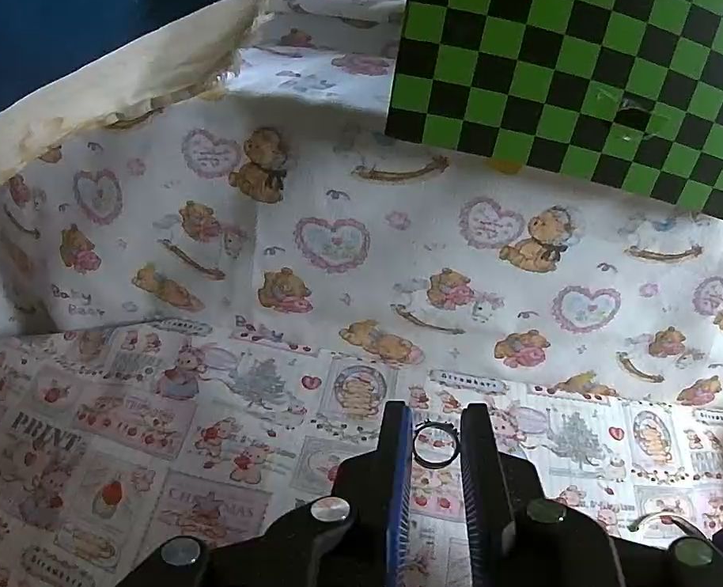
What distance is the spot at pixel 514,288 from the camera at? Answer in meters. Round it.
0.23 metres.
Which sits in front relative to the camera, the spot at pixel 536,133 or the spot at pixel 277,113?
The spot at pixel 536,133.
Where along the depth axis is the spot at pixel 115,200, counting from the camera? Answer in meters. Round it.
0.23 metres.
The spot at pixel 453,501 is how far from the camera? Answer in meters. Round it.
0.21 metres.
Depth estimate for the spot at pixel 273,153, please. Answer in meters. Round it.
0.21 metres.
